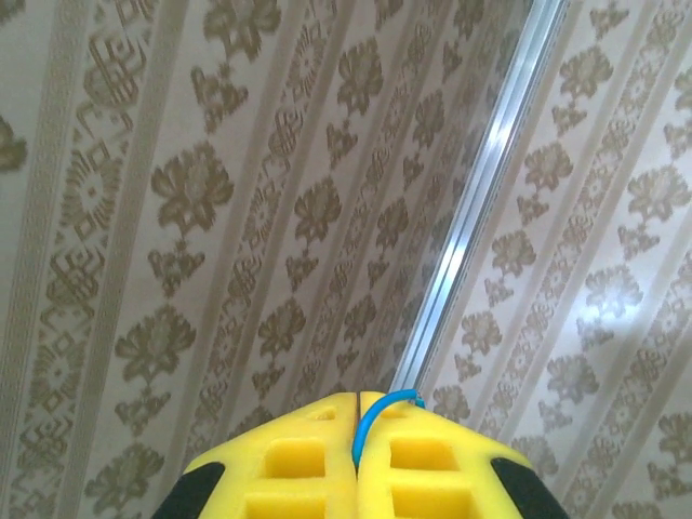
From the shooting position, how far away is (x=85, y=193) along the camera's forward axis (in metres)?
0.265

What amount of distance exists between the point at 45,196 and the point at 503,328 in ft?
1.950

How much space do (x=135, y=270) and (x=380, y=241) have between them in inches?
11.80

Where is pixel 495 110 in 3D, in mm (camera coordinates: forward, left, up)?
(625, -218, 223)

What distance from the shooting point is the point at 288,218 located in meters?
0.402

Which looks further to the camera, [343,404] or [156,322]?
[156,322]

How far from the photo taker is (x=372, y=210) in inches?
19.58

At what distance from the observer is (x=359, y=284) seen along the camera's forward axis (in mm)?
537

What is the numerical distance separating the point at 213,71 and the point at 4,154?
13.6cm

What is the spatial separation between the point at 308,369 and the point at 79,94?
379mm

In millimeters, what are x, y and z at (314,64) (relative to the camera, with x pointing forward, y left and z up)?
(355, 30, 166)

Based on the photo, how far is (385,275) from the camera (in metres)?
0.576

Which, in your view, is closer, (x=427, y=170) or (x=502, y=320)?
(x=427, y=170)

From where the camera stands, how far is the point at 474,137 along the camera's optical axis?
61.0 centimetres

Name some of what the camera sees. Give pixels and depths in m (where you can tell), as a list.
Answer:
- metal corner post [486,183]: 0.639 m
- single blue cable [384,400]

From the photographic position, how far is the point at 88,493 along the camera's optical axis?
13.79 inches

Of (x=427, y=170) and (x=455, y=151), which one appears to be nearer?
(x=427, y=170)

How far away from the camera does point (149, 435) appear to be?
0.375m
